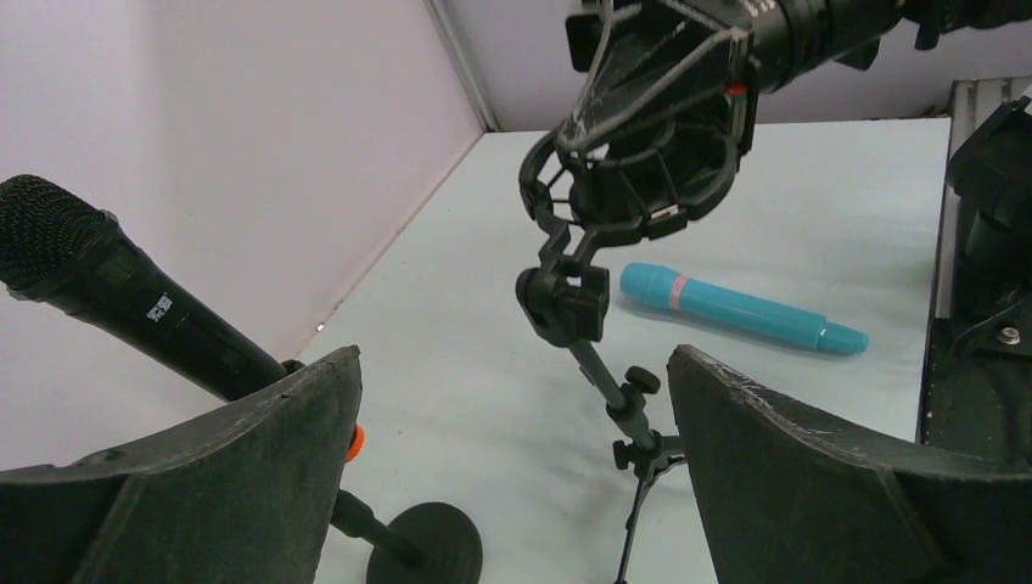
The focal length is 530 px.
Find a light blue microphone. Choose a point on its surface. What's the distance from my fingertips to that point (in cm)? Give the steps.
Where the fingertips would meet: pixel (514, 360), depth: about 14.9 cm
Light blue microphone: pixel (654, 285), depth: about 55.4 cm
Ahead = object depth - fingertip depth = 55.4 - 14.9 = 40.5 cm
Right of the fingertips: about 14.3 cm
Down from the fingertips: about -2.7 cm
Straight-line distance = sqrt(ahead^2 + right^2 + down^2) = sqrt(40.5^2 + 14.3^2 + (-2.7)^2) = 43.0 cm
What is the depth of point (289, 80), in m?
0.708
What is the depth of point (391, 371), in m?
0.654
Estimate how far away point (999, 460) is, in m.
0.371
